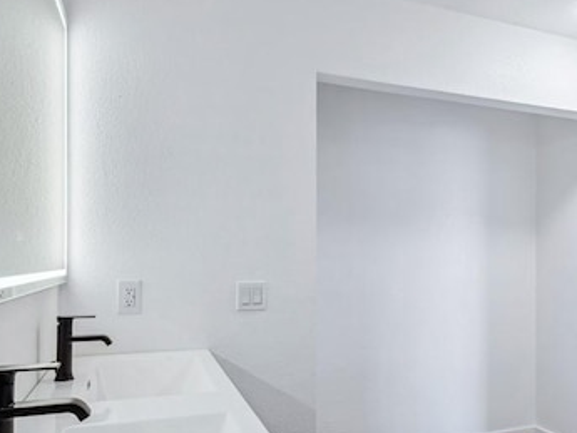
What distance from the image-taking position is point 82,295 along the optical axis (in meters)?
1.86

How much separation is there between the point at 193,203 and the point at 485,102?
1516 millimetres

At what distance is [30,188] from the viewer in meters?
1.30

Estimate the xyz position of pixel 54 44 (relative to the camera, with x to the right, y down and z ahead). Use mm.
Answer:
(-662, -490, 1643)

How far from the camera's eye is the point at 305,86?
2124 millimetres

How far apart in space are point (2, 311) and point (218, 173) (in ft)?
3.41

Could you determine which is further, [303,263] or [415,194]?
[415,194]

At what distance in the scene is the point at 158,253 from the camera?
193cm

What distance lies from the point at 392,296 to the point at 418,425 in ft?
2.68

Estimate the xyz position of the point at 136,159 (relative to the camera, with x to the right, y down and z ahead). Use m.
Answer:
(-0.53, -0.19, 1.94)

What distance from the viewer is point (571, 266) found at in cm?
293

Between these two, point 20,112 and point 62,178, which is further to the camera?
point 62,178

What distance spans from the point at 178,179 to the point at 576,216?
237 centimetres

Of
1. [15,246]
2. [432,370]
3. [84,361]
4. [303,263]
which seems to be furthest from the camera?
[432,370]

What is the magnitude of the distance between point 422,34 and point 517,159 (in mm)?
1357

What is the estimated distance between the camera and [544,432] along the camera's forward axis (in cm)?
302

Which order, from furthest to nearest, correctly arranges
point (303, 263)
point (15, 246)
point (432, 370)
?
point (432, 370), point (303, 263), point (15, 246)

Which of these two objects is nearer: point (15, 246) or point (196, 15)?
point (15, 246)

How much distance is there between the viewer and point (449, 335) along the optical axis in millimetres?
3019

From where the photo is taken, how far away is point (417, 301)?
2.99 meters

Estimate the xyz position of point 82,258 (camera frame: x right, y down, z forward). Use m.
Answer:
(-0.69, 0.15, 1.87)

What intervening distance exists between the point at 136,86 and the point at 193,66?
8.6 inches

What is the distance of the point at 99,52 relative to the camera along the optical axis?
1.94 meters
